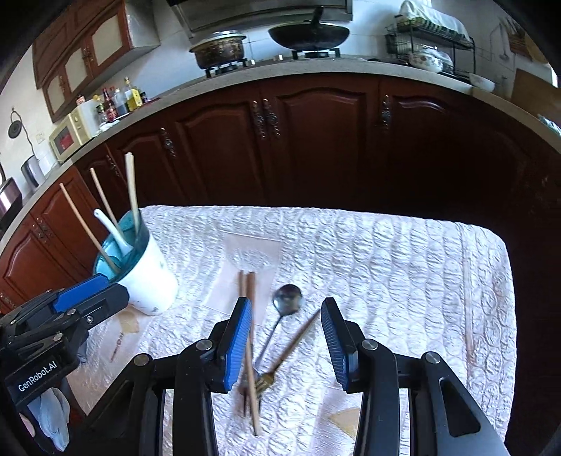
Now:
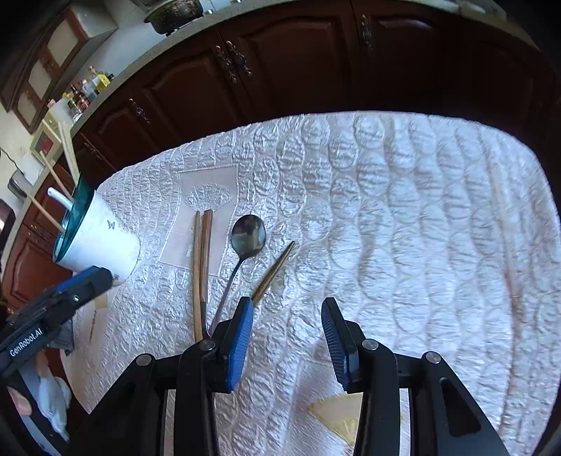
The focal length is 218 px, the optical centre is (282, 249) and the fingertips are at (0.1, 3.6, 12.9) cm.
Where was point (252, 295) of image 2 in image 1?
[290, 343]
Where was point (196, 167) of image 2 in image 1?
[244, 232]
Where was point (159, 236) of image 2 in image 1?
[201, 283]
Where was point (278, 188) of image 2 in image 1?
[313, 266]
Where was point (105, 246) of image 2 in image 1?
[153, 284]
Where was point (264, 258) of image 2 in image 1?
[299, 317]
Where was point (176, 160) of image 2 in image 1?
[225, 221]
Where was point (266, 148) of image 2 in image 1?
[307, 234]
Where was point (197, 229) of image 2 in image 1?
[242, 285]
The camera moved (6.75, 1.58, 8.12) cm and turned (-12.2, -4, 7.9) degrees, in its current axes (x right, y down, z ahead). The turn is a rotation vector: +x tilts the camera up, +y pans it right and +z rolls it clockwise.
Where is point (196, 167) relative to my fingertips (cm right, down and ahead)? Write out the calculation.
Match in image 1: (244, 232)
Lens distortion: too large to triangulate
Estimated depth: about 25.6 cm
Right of the camera: about -11.3 cm
Down from the camera: about -10.9 cm
Offset = (right, down, depth) - fingertips = (-11.3, -10.9, 25.6) - (0.1, 3.6, 12.9) = (-11.4, -14.5, 12.7) cm
Between the fingers? no
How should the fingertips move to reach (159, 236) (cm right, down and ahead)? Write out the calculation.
Match in image 1: (201, 283)
Lens distortion: too large to triangulate
Estimated depth: about 26.7 cm
Right of the camera: about -17.1 cm
Down from the camera: about -1.8 cm
Offset = (right, down, depth) - fingertips = (-17.1, -1.8, 26.7) - (0.1, 3.6, 12.9) = (-17.2, -5.4, 13.8) cm
Between the fingers? no
